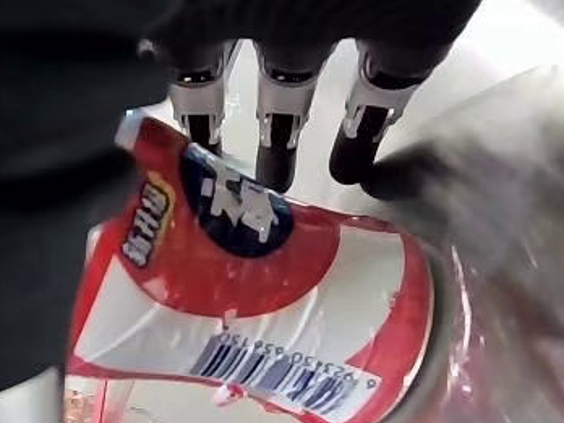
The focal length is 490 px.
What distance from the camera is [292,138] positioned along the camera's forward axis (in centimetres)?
15.0

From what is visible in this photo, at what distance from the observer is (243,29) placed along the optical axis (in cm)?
9.0

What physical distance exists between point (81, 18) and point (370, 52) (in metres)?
0.084

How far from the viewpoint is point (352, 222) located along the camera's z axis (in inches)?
4.33

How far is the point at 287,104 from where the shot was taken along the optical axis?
13.6 centimetres

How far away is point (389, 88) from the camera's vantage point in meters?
0.131

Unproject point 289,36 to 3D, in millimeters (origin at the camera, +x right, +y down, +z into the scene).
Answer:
(1, -31, 94)

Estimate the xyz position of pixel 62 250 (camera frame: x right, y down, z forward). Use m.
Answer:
(-0.027, 0.005, 0.058)

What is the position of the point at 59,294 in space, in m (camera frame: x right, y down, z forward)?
(-0.029, 0.011, 0.060)

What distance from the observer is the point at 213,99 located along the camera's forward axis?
13.4cm

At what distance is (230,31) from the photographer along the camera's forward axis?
0.299 feet

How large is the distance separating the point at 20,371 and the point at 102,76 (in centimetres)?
3.9

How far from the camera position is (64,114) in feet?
0.169

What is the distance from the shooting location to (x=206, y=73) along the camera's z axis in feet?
0.412
